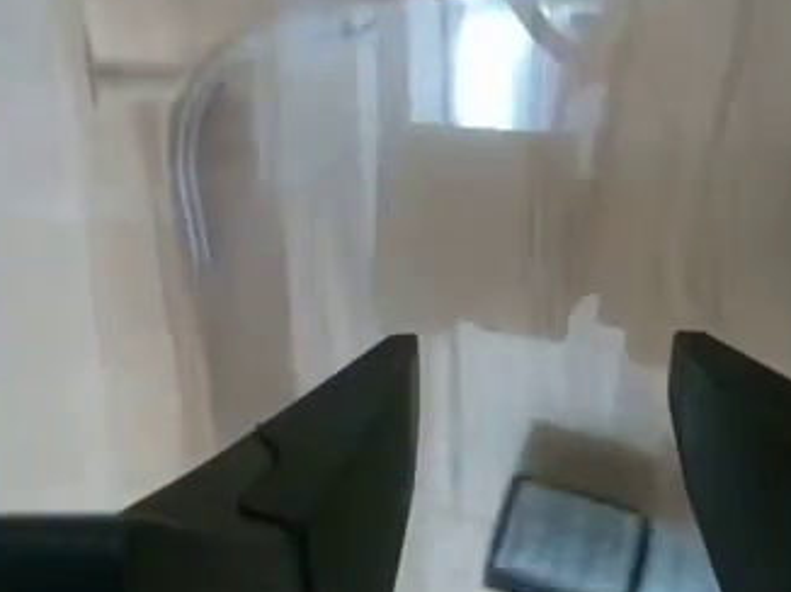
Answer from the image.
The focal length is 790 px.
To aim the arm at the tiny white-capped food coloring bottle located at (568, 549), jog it 0.00 m to the right and 0.04 m down.
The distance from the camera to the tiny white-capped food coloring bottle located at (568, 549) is 0.13 m.
